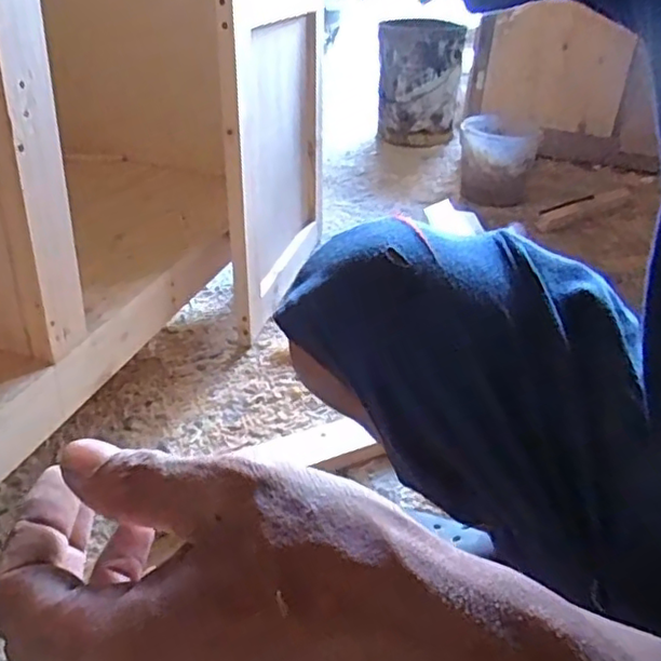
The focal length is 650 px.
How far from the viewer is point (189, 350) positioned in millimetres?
1050

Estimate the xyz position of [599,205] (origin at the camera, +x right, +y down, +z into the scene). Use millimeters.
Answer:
(694, -321, 1686)

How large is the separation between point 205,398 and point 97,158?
0.558 m

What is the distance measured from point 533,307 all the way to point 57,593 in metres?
0.308

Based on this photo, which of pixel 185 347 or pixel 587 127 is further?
pixel 587 127

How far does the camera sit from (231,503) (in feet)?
0.567

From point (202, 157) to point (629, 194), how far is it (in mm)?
1117

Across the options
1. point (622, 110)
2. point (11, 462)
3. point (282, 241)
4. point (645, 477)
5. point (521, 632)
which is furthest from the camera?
point (622, 110)

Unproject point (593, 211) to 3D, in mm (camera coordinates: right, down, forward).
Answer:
(676, -307, 1683)

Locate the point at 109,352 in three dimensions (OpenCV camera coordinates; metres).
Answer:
(-0.277, 0.028, 0.821)

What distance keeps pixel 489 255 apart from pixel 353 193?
4.706 feet

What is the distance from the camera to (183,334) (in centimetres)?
108.8

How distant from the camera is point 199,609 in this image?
15.5cm

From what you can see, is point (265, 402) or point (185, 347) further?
point (185, 347)

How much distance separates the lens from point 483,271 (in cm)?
38.0

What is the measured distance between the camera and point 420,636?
0.503ft

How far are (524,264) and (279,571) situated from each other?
296mm

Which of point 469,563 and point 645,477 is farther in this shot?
point 645,477

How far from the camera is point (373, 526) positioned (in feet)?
0.545

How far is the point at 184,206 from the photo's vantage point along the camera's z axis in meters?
1.137

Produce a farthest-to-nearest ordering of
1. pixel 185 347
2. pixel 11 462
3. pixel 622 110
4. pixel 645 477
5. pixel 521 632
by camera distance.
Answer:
1. pixel 622 110
2. pixel 185 347
3. pixel 11 462
4. pixel 645 477
5. pixel 521 632

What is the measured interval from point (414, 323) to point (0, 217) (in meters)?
0.480

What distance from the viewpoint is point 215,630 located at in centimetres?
15.3
